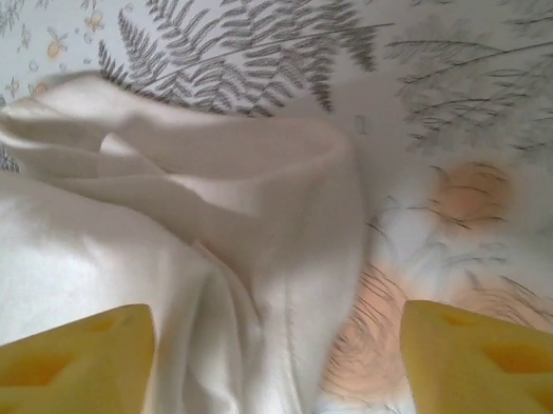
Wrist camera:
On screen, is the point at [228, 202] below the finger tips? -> No.
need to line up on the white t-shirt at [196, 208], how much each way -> 2.6 cm to the left, then 0.2 cm up.
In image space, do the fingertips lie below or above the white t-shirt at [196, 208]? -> Below.
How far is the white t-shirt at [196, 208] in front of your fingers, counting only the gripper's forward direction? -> ~4.6 cm.
